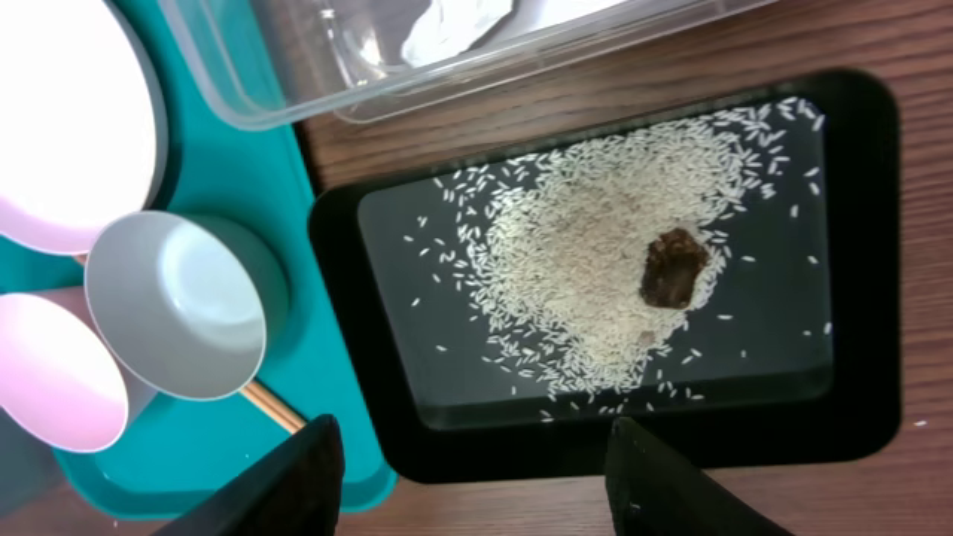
Which way, right or left, should you tell someone standing behind the camera and facing the same way to turn so the black tray at <871, 372> is straight ahead?
=> Right.
Would panning the wrist camera slightly right bring the black tray at <871, 372> nearer the image centre?
=> Yes.
